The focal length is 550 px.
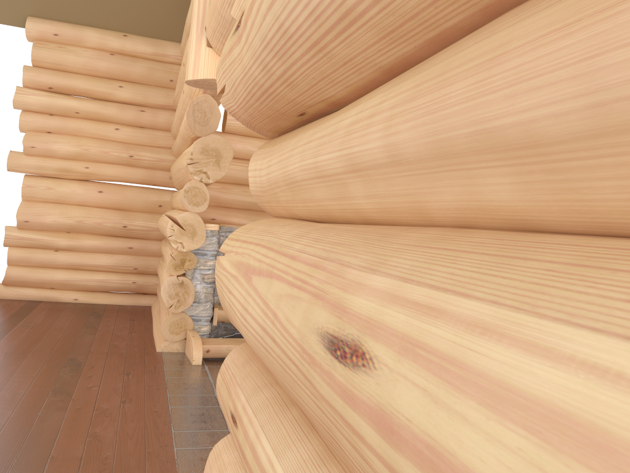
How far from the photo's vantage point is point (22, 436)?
3.70 m

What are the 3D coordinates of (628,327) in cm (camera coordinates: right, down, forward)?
(22, 6, 38)

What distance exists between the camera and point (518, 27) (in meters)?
0.66

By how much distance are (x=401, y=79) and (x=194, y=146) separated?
505 cm

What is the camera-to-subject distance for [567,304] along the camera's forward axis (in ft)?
1.46

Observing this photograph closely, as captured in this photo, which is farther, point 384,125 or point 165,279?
point 165,279

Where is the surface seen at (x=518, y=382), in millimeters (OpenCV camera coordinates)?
(161, 115, 430)

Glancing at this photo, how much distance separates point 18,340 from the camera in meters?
6.15

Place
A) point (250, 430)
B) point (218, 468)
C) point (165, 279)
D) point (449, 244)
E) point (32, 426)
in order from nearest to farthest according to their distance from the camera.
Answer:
point (449, 244), point (250, 430), point (218, 468), point (32, 426), point (165, 279)

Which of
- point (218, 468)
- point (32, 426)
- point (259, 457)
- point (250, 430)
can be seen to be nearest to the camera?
point (259, 457)

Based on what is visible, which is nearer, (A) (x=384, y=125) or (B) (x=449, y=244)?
(B) (x=449, y=244)

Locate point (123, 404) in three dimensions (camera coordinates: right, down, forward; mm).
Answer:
(-1567, 1375, 4476)

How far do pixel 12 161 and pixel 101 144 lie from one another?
1320mm

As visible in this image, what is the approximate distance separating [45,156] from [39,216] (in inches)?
37.6

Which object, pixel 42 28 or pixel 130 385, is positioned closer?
pixel 130 385

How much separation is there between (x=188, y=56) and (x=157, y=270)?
538cm

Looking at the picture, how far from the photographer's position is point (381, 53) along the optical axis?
109cm

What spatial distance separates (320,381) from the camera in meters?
0.80

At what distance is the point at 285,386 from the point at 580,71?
0.80m

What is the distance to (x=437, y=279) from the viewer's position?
2.09 ft

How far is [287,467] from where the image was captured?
1124mm

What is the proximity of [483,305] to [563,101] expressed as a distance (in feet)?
0.71

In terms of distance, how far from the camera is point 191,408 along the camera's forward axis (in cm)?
454
